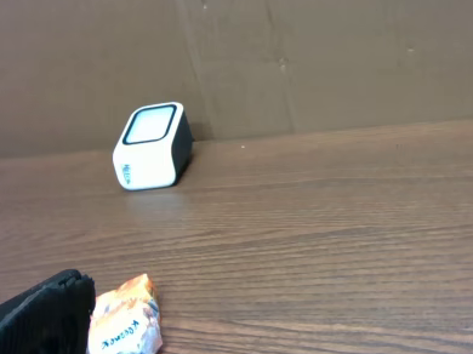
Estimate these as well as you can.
Pointing the TCP at the packet means moving it in the image down.
The left/right displacement of the packet relative to the tool tip is 13.0 cm to the left.
The approach depth from the fingertips to the packet is about 13.8 cm.
